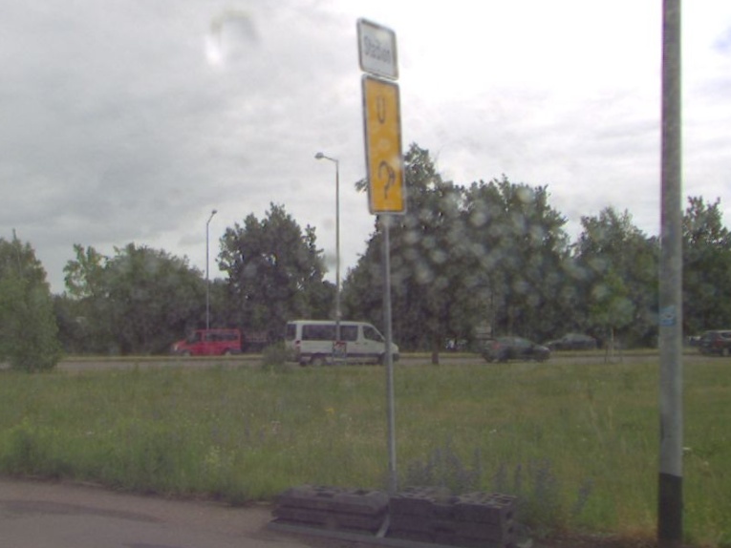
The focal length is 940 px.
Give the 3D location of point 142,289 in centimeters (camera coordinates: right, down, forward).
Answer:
(-1595, 104, 6581)

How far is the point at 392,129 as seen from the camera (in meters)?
6.81

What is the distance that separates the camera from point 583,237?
270ft

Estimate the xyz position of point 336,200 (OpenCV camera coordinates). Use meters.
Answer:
(-1.45, -3.26, 44.71)

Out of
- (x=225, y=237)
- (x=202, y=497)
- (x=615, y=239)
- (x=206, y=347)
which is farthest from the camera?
(x=615, y=239)

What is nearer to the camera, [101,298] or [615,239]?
[101,298]

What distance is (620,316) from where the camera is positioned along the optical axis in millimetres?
50019

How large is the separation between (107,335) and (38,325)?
4014 centimetres

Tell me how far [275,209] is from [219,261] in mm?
5620

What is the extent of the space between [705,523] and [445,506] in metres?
1.86

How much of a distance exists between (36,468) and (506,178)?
228ft

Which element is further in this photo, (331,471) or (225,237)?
(225,237)

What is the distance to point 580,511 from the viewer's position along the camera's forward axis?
690cm

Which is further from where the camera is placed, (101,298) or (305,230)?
(305,230)

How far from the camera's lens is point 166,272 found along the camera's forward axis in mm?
66666

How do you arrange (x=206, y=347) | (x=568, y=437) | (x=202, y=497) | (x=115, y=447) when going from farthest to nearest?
1. (x=206, y=347)
2. (x=568, y=437)
3. (x=115, y=447)
4. (x=202, y=497)

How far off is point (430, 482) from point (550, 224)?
2760 inches

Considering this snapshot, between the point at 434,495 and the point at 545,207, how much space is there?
239 ft

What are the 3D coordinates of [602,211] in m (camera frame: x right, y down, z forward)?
(19.51, -4.91, 82.13)

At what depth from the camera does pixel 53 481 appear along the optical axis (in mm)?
8755

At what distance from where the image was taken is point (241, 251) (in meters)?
71.0

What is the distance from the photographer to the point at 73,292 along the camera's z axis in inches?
2730

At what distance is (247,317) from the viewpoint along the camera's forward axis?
7075 centimetres
